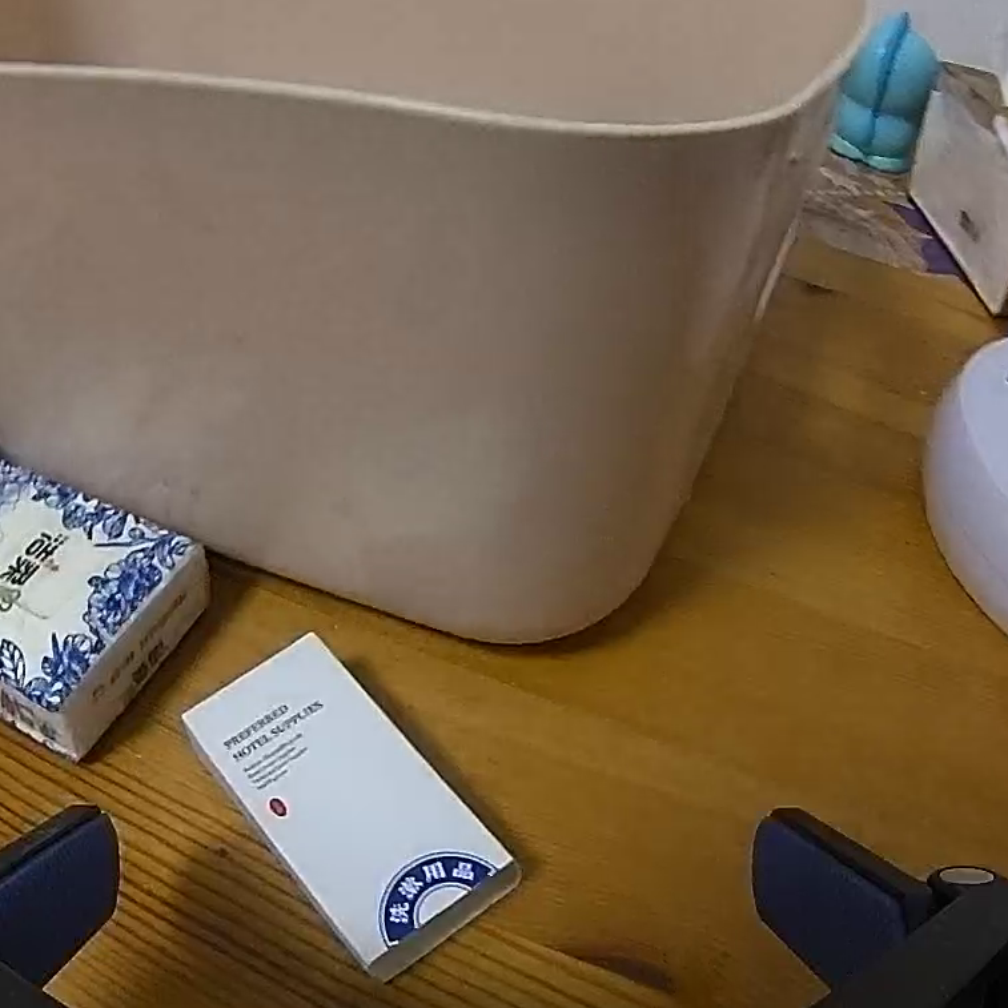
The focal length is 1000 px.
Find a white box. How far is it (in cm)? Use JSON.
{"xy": [346, 803], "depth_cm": 16.2}
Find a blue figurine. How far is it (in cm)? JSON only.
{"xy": [891, 95], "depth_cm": 34.3}
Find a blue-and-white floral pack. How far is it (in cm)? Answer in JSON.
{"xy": [32, 602], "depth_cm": 17.6}
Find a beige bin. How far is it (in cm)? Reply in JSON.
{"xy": [258, 317], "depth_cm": 15.1}
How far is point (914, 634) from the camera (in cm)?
20.8
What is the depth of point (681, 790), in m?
0.18
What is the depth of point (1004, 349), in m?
0.23
